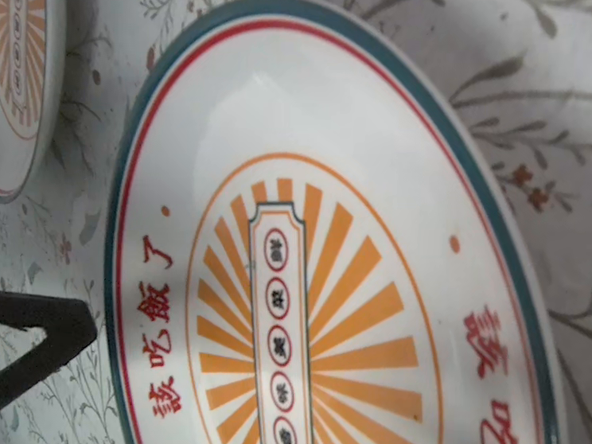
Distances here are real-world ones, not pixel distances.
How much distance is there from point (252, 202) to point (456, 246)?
7.8 cm

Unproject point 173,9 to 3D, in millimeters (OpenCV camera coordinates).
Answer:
(-37, -65, 203)

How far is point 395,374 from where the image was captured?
0.399ft

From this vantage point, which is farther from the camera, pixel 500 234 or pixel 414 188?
pixel 414 188

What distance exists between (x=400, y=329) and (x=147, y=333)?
11.8 cm

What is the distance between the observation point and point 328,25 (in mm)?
113

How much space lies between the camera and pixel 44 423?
0.36 meters

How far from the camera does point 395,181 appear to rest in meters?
0.11

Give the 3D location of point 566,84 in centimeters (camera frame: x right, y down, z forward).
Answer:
(4.8, -2.3, 9.0)

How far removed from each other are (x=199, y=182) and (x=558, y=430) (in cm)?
13.2

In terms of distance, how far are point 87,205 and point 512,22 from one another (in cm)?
22.5

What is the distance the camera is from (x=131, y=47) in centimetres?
23.0

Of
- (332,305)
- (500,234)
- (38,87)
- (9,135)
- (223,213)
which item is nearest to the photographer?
(500,234)

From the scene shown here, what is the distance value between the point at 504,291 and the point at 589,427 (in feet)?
0.10

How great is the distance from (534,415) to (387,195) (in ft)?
0.18

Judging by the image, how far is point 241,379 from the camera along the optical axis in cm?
17.5

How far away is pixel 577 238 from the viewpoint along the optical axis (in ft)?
0.29

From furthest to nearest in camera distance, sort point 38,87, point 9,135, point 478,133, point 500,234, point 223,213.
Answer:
point 9,135
point 38,87
point 223,213
point 478,133
point 500,234

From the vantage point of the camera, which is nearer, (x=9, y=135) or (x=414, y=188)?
(x=414, y=188)

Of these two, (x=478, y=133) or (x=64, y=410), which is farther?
(x=64, y=410)

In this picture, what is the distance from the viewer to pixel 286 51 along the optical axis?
130mm

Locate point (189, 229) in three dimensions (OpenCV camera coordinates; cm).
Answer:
(-3.2, 0.3, 19.0)

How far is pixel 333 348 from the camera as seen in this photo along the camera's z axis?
13.8cm
